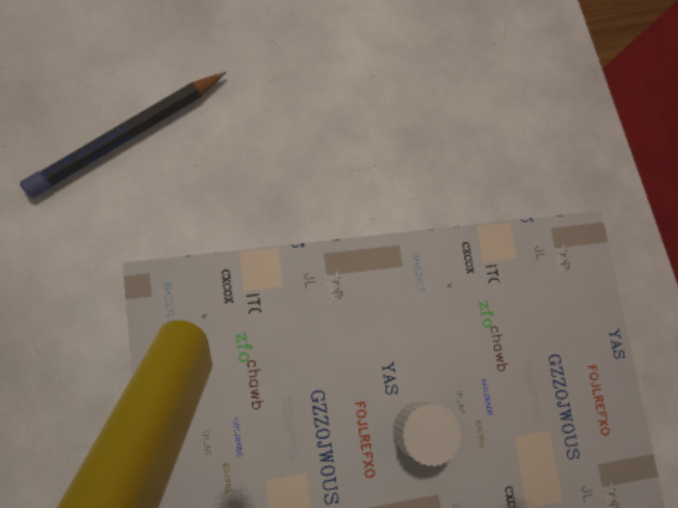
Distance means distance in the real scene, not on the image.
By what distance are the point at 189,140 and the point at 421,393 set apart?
0.167 meters

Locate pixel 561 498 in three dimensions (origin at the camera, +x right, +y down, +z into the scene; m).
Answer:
(0.104, 0.114, 0.245)

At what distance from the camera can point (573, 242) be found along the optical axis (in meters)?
0.272

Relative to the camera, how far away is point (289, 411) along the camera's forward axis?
23.9cm

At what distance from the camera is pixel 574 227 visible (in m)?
0.274

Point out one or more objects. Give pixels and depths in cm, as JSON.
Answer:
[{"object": "cap", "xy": [428, 432], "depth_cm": 22.5}, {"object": "pencil", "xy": [116, 137], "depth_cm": 26.1}, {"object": "book", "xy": [335, 384], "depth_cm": 24.4}]

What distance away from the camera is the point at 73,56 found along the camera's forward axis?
275 millimetres

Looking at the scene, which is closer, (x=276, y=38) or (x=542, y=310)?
(x=542, y=310)

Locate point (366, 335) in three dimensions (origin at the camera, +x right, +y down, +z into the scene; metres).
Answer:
(0.013, 0.038, 0.250)

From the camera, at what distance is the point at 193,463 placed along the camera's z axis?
0.230 m

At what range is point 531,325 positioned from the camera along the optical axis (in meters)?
0.261

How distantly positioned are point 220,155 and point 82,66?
0.264ft

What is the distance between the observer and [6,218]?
10.05 inches

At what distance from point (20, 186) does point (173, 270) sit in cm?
8.6

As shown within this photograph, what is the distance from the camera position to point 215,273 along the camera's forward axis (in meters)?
0.248

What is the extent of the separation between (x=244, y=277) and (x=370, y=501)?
0.115 metres
